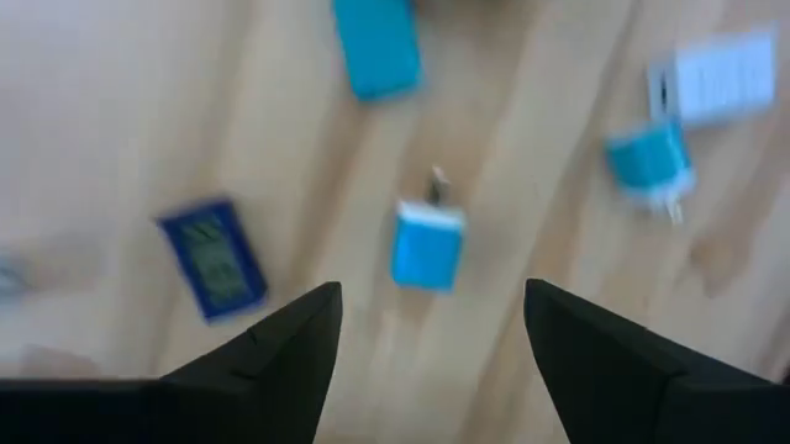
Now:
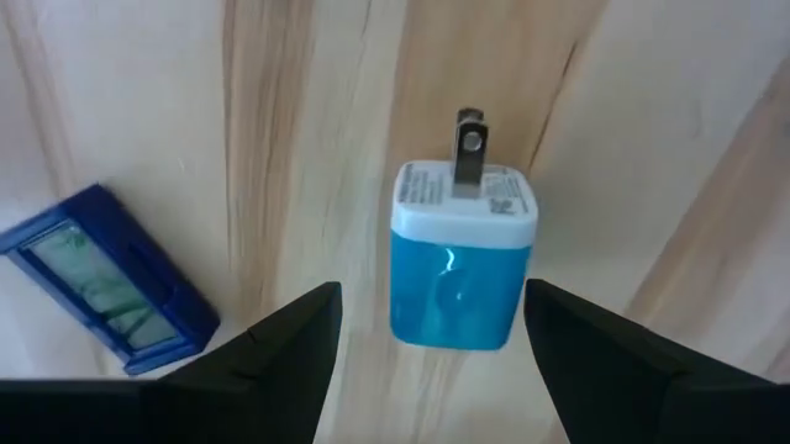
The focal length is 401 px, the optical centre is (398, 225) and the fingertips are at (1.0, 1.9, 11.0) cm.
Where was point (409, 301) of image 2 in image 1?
[402, 255]
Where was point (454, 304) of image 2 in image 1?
[425, 258]
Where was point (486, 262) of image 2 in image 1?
[441, 238]
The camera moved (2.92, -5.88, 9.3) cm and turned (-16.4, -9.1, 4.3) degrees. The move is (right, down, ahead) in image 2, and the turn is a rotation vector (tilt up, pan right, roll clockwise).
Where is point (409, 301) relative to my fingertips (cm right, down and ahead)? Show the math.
Same point in image 1: (402, 255)
Lens distortion: small
Without the rotation = (402, 255) rotated by (16.4, 9.1, -4.3) degrees = (465, 135)
Shift in y = 135 - 301 = -166 px
Pixels from centre = 135 - 225 = -90 px
Depth = (focal length · move down - pixels from centre · move ahead) / shift = (401 · (-5.88) - (-90) · 9.3) / (-166) = (-2357.88 - (-837)) / (-166) = -1520.88 / (-166) = 9.2 cm
Right of the camera = (x - centre x) · depth / focal length = (409 - 398) · 9.2 / 401 = 0.3 cm
Down from the camera = (y - centre y) · depth / focal length = (301 - 225) · 9.2 / 401 = 1.7 cm
Offset = (right, down, depth) - fingertips = (0.3, 1.7, 9.2) - (1.0, 1.9, 11.0) = (-0.7, -0.2, -1.8) cm
If I closed now, would that point be between the fingertips? yes
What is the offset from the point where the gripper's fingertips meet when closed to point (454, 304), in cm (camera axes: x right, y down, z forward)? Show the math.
Same point in image 1: (425, 258)
Lens distortion: small
Without the rotation = (425, 258) rotated by (16.4, 9.1, -4.3) degrees = (490, 136)
Shift in y = 136 - 304 = -168 px
Pixels from centre = 136 - 225 = -89 px
Depth = (focal length · move down - pixels from centre · move ahead) / shift = (401 · (-5.88) - (-89) · 9.3) / (-168) = (-2357.88 - (-827.7)) / (-168) = -1530.18 / (-168) = 9.1 cm
Right of the camera = (x - centre x) · depth / focal length = (454 - 398) · 9.1 / 401 = 1.3 cm
Down from the camera = (y - centre y) · depth / focal length = (304 - 225) · 9.1 / 401 = 1.8 cm
Offset = (right, down, depth) - fingertips = (1.3, 1.8, 9.1) - (1.0, 1.9, 11.0) = (0.3, -0.1, -1.9) cm
If I closed now, would that point be between the fingertips? yes
